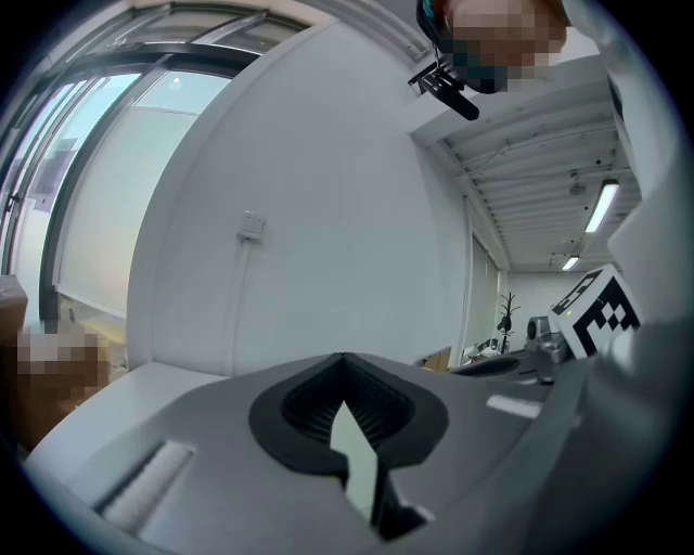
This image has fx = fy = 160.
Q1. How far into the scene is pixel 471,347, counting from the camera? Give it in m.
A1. about 2.023 m

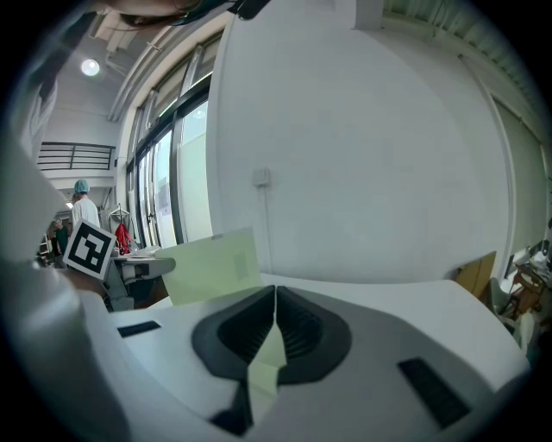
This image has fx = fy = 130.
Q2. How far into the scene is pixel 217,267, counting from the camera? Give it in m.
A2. about 0.283 m

